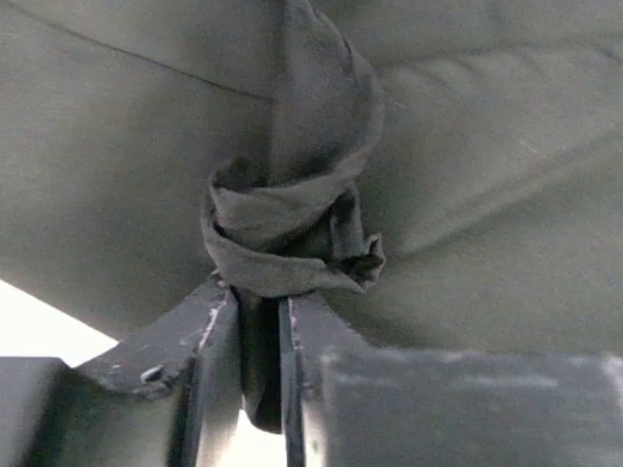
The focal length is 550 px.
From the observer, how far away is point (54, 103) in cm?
15.6

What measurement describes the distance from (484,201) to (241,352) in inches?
3.02

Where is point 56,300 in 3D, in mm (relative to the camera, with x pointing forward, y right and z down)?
(163, -77, 20)

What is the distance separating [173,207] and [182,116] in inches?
1.05

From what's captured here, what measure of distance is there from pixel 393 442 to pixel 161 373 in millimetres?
47

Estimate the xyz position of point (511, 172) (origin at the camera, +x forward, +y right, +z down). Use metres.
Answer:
(0.150, 0.053, -0.016)

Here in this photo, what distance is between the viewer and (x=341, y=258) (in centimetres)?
13.9

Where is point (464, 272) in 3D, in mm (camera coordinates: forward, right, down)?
(158, 43, 11)

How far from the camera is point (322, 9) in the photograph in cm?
14.4

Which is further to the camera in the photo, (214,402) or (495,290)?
(495,290)

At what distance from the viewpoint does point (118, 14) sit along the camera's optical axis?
0.148 meters

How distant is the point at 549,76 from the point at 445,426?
5.42 inches

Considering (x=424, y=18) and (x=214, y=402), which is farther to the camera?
(x=424, y=18)

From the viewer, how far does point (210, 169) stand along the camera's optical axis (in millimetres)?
158

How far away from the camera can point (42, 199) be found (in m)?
0.160

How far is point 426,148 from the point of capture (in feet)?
0.485

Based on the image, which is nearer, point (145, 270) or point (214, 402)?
point (214, 402)

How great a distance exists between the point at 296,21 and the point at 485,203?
0.070 meters

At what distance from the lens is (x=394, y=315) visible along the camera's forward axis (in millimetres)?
157

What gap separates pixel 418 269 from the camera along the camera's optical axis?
6.17 inches

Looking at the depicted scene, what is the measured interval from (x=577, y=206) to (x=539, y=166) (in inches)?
0.77
